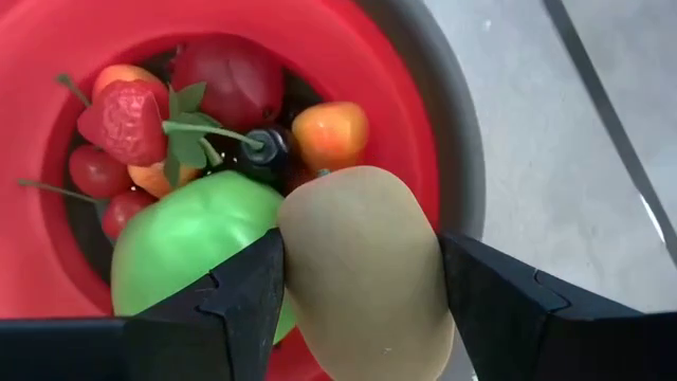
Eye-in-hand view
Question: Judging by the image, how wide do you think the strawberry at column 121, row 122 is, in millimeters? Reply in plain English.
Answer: Somewhere near 29 mm.

